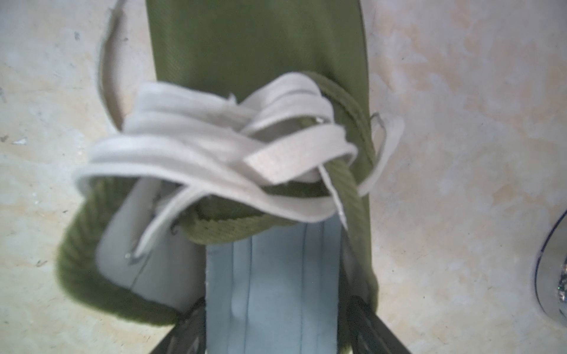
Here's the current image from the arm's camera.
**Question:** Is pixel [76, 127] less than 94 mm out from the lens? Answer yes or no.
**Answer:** no

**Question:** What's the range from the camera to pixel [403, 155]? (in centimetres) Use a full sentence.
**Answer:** The estimated depth of pixel [403, 155] from the camera is 14.5 cm.

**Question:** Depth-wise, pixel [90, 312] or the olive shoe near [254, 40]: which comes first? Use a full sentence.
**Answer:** Between pixel [90, 312] and the olive shoe near [254, 40], the one closer to the camera is the olive shoe near [254, 40].

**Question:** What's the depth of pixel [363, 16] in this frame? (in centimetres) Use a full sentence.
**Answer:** The z-distance from the camera to pixel [363, 16] is 12.3 cm.

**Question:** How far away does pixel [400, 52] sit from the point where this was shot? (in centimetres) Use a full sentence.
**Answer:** Pixel [400, 52] has a depth from the camera of 13.0 cm.

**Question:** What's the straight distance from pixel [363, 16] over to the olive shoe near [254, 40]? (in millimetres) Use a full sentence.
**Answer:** The distance separating pixel [363, 16] and the olive shoe near [254, 40] is roughly 73 mm.

